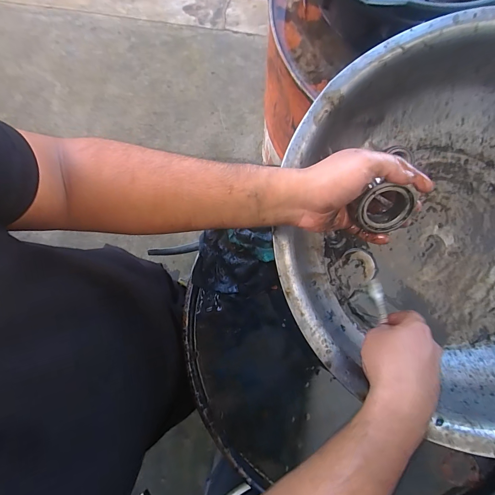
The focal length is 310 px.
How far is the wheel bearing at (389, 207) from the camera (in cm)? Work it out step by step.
Edge pixels: (355, 203), (417, 203)
Physical size ≈ 6.9 cm
Size in the image = 417 - 355 = 62 px
Distance = focal length × physical size / size in the image = 310 × 6.9 / 62 = 34.5 cm
